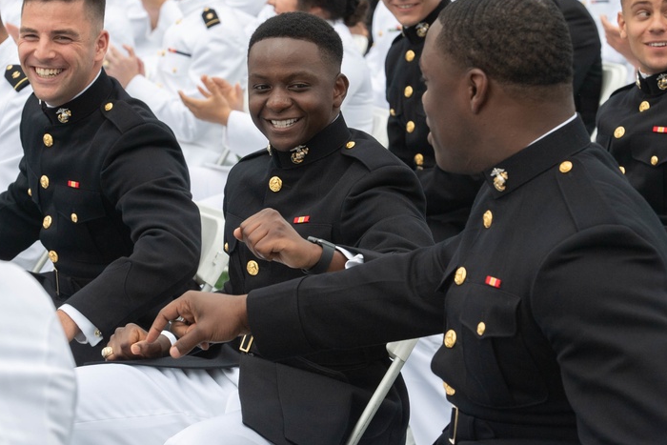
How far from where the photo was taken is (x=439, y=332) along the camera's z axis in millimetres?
2527

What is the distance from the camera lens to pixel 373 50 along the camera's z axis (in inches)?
307

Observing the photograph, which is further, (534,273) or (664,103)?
(664,103)

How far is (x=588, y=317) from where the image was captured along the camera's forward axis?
1958 mm

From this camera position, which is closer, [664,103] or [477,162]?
[477,162]

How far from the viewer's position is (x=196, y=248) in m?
3.23

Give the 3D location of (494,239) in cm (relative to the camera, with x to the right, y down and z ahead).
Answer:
(31, 3, 223)

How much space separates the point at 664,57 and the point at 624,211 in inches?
77.3

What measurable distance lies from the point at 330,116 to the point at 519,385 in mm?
1210

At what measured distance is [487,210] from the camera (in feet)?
7.56

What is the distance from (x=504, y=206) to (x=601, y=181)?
0.64 ft

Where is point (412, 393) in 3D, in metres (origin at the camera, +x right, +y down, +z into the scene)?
(0.28, 0.60, 4.15)

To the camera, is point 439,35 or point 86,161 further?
point 86,161

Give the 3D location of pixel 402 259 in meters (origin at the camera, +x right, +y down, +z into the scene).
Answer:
(0.15, 0.08, 2.52)

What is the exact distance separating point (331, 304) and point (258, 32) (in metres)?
1.04

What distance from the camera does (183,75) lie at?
6516 mm

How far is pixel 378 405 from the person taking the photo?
288 centimetres

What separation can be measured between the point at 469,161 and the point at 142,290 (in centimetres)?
118

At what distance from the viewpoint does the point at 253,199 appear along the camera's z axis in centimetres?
323

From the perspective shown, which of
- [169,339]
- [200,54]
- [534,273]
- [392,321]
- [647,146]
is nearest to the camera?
[534,273]

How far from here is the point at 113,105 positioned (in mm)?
3523

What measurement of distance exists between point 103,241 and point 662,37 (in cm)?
192

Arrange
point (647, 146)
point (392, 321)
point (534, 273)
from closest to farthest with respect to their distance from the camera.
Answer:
point (534, 273) < point (392, 321) < point (647, 146)
